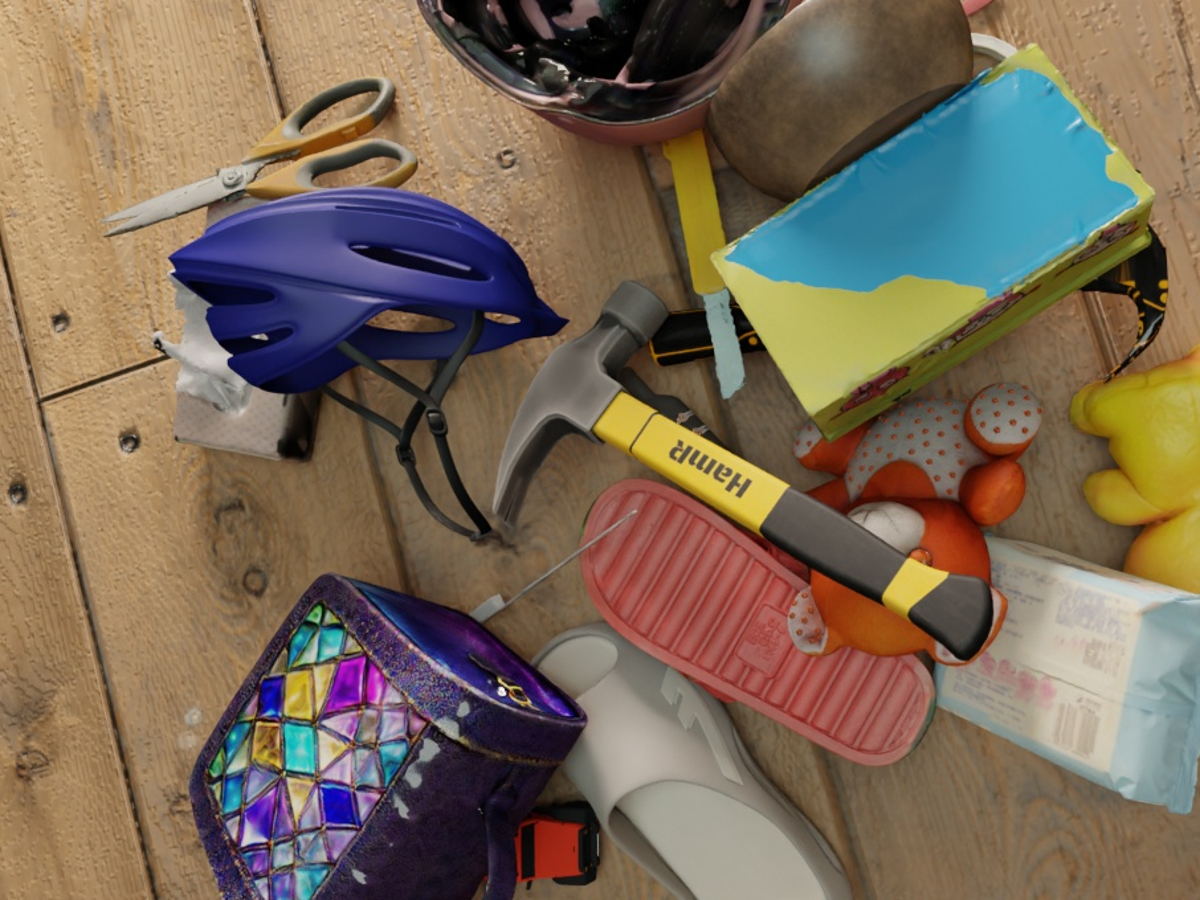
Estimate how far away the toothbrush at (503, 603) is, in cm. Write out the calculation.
Edges: (475, 620), (636, 509)
True size across the view ≈ 12.5 cm
Size in pixels = √((636 − 475)² + (620 − 509)²) = 196 px
Focal length ≈ 1220 px
Distance from the camera = focal length × true size / size in pixels = 1220 × 12.5 / 196 = 77.8 cm
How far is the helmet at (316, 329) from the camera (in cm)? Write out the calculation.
Edges: (174, 275), (465, 488)
True size across the view ≈ 22.7 cm
Size in pixels = √((465 − 174)² + (488 − 275)²) = 361 px
Distance from the camera = focal length × true size / size in pixels = 1220 × 22.7 / 361 = 76.7 cm
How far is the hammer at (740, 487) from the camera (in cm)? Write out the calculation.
Edges: (503, 449), (1002, 600)
True size across the view ≈ 29.2 cm
Size in pixels = √((1002 − 503)² + (600 − 449)²) = 521 px
Distance from the camera = focal length × true size / size in pixels = 1220 × 29.2 / 521 = 68.4 cm
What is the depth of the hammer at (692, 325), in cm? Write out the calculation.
Edges: (675, 243), (1167, 276)
True size across the view ≈ 30.4 cm
Size in pixels = √((1167 − 675)² + (276 − 243)²) = 493 px
Distance from the camera = focal length × true size / size in pixels = 1220 × 30.4 / 493 = 75.2 cm
